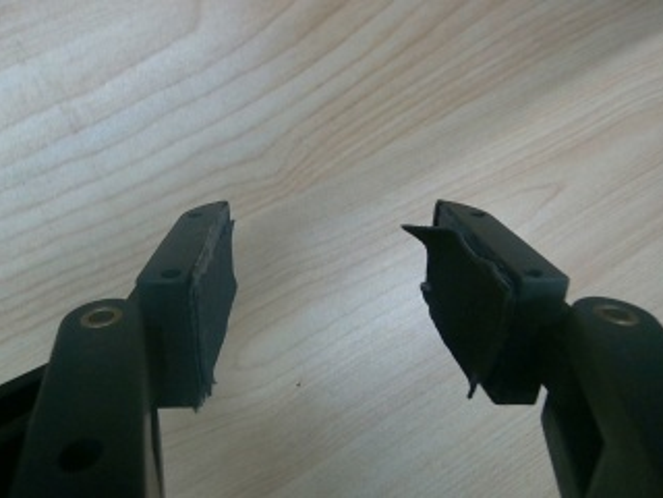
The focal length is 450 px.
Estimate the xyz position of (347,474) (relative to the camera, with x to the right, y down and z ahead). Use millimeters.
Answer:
(6, 84, 168)

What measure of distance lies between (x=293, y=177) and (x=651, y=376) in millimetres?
130

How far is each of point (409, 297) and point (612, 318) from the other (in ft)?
0.34

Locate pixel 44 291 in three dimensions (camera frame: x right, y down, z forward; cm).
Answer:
(-9.9, 1.5, 14.9)

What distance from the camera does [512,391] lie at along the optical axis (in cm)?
8.8

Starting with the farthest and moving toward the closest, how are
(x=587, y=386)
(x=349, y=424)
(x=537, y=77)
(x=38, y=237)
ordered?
(x=537, y=77) → (x=349, y=424) → (x=38, y=237) → (x=587, y=386)

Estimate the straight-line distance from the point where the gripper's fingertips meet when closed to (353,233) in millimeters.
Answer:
68

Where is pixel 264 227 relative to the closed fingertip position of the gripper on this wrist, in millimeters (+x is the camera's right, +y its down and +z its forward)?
(-23, -4, 60)

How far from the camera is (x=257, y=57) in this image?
171mm

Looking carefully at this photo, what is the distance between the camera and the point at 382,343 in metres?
0.17

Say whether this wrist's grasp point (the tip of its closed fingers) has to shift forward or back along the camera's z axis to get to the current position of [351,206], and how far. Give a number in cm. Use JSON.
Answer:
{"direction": "forward", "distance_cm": 6.8}

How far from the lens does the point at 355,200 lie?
0.18m

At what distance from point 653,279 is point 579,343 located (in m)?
0.17

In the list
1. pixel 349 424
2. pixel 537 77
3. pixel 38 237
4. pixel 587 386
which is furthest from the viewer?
pixel 537 77

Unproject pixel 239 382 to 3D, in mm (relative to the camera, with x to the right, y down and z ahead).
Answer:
(-34, 49, 161)

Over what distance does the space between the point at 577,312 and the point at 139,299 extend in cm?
7.4

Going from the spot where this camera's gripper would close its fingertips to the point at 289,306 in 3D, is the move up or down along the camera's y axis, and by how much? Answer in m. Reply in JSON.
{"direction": "down", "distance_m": 0.026}

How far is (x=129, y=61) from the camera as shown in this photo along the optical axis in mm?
160

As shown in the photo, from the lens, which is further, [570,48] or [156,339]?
[570,48]

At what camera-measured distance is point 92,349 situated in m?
0.07

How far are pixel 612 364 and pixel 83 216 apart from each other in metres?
0.16

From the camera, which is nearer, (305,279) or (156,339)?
(156,339)

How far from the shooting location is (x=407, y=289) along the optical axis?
17.9 centimetres

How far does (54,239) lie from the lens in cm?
15.0

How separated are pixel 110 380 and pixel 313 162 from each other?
127mm

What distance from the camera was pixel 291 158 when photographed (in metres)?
0.17
